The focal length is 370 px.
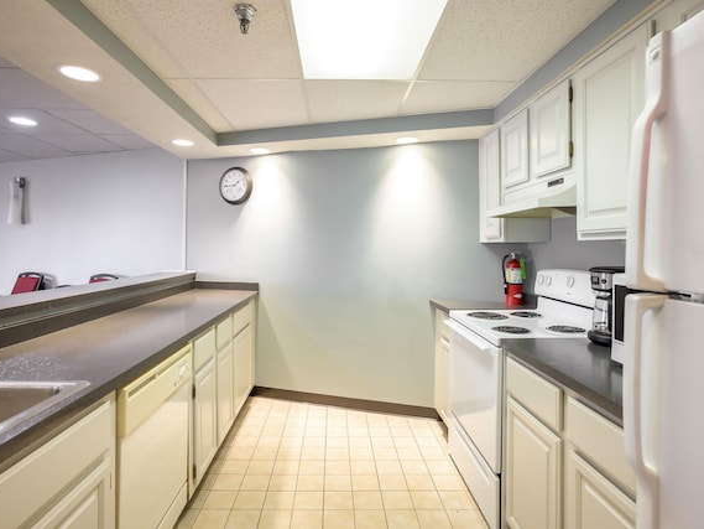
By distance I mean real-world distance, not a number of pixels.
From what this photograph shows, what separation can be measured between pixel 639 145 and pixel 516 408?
117 centimetres

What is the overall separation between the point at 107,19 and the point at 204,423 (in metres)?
1.90

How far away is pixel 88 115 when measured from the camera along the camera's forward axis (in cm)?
287

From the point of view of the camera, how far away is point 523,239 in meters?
2.47

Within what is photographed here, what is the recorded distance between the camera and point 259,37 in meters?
1.69

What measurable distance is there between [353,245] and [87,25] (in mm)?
2061

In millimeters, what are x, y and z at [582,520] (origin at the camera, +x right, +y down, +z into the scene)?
(700, 778, 1118)

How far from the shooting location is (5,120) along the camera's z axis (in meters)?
2.98

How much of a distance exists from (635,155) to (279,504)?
207cm

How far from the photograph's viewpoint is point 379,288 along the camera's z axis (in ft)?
9.88

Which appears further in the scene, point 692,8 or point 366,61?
point 366,61

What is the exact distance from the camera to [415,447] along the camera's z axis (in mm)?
2457

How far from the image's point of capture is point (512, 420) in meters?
1.54

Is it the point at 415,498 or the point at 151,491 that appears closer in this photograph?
the point at 151,491

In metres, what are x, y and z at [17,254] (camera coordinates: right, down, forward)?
(-3.70, -0.11, 4.18)

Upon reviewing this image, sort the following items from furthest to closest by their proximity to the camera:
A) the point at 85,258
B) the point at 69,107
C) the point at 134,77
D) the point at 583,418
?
1. the point at 85,258
2. the point at 69,107
3. the point at 134,77
4. the point at 583,418

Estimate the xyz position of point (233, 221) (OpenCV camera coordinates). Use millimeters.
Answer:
(-1055, -386, 3328)

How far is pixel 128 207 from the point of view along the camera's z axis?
3.78 meters

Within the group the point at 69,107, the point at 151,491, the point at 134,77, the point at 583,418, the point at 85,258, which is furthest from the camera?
the point at 85,258

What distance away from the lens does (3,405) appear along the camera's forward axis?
41.2 inches

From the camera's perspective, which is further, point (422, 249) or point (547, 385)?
point (422, 249)

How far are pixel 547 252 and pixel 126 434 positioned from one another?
98.0 inches

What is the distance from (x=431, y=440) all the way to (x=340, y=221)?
178cm
